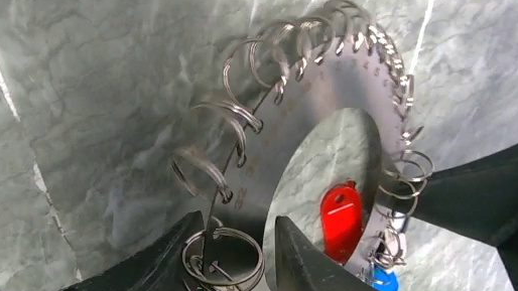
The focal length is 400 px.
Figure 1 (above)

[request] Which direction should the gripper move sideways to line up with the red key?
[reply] right
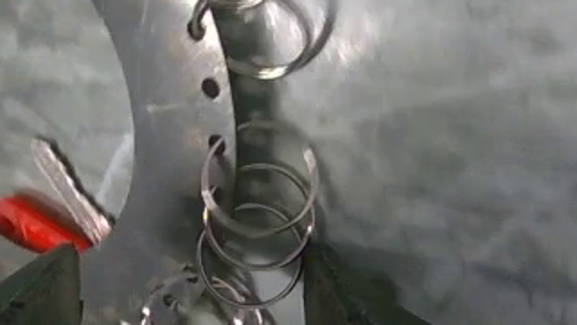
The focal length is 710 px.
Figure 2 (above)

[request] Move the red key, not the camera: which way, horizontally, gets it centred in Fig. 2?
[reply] right
